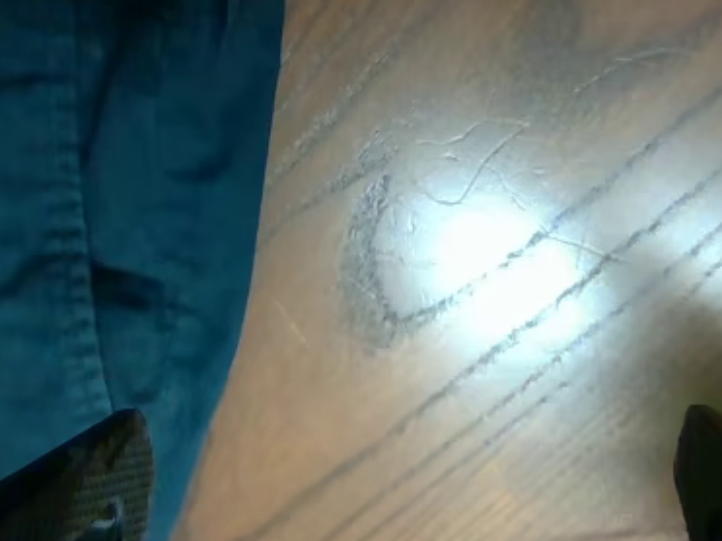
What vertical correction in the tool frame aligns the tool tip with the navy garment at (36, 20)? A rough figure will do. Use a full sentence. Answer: The gripper's vertical error to the navy garment, expressed in its own frame, is 2 inches up.
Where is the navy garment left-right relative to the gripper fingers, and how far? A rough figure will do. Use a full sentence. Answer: Laterally, the navy garment lies away from the gripper tips by 4 inches to the left.
